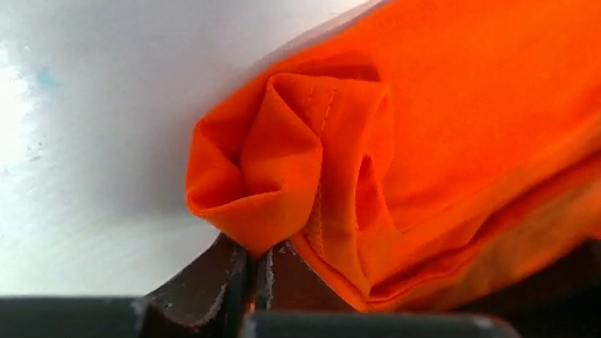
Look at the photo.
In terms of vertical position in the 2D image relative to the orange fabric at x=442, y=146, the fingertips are further down.
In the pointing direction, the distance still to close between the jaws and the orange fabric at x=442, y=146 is 3.2 cm.
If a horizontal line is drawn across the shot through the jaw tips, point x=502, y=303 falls below it.
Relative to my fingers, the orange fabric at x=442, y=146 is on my right.
